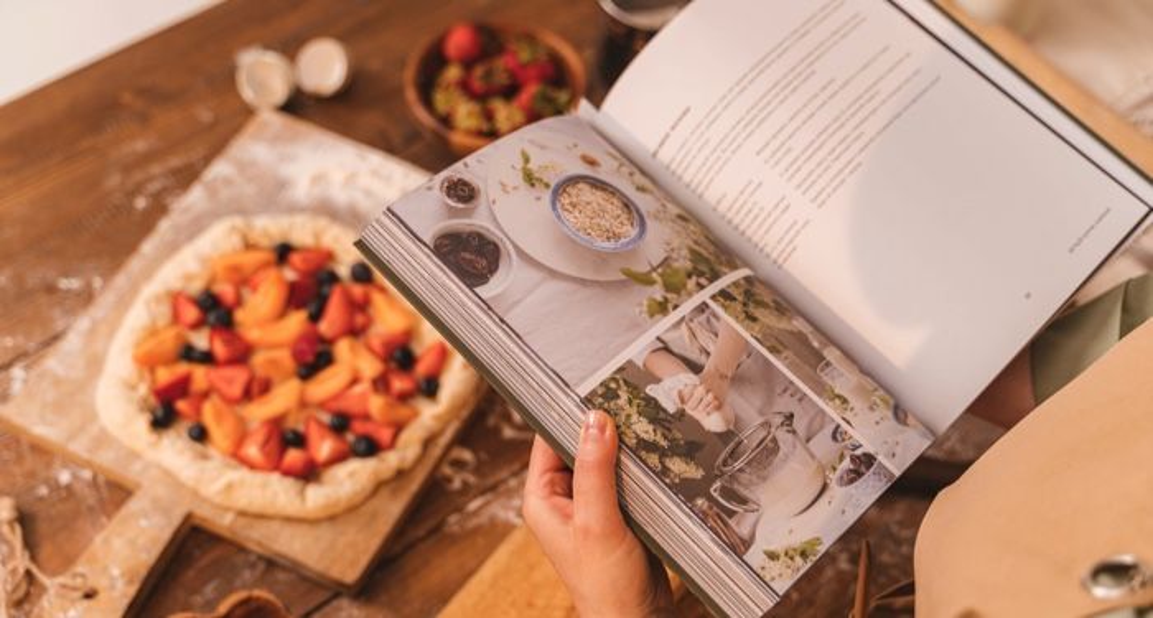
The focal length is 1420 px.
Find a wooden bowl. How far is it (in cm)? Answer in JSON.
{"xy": [434, 63], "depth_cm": 110.5}
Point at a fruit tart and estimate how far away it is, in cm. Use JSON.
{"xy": [277, 369], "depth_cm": 99.4}
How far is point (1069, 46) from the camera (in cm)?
96.2
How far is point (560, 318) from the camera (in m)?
0.749
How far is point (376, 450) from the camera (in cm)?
96.0
